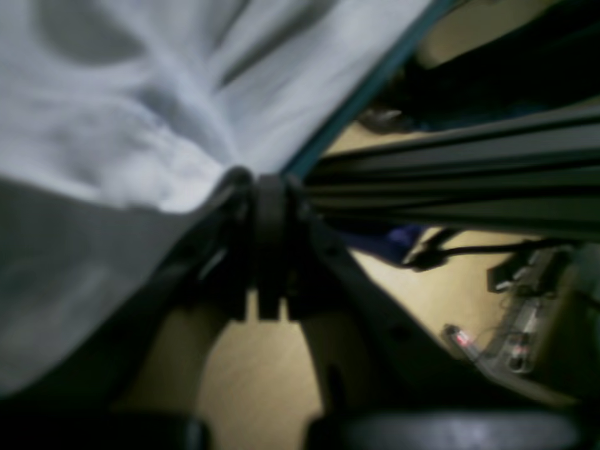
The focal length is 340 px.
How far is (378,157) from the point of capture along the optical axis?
35.1 cm

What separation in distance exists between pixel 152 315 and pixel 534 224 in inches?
10.31

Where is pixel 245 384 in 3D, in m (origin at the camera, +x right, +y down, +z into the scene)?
(-0.159, 0.458, 0.961)

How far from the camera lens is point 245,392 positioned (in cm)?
96.3

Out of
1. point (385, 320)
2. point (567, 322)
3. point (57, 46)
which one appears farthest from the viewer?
point (567, 322)

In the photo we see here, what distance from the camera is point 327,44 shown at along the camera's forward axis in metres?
0.20

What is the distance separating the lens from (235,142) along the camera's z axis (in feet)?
0.57

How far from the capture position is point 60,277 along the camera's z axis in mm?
138

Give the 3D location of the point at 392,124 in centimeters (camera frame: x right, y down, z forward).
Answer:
(31.3, -34.6, 120.4)

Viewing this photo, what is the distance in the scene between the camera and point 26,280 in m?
0.13

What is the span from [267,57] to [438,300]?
149.3 centimetres

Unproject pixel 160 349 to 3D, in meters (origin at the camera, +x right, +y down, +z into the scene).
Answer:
(-0.025, 0.022, 0.058)

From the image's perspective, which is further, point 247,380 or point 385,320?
point 247,380

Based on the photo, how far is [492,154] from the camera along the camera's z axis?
0.25 metres

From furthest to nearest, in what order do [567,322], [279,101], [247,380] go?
[567,322] → [247,380] → [279,101]

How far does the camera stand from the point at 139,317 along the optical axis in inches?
2.34

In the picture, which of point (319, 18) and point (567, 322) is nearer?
point (319, 18)

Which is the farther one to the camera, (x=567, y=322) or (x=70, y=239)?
(x=567, y=322)

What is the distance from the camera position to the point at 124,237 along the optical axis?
14.9 cm

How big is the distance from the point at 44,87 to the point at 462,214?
0.918ft

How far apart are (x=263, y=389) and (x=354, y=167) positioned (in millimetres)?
851

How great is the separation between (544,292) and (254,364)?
1.54 meters
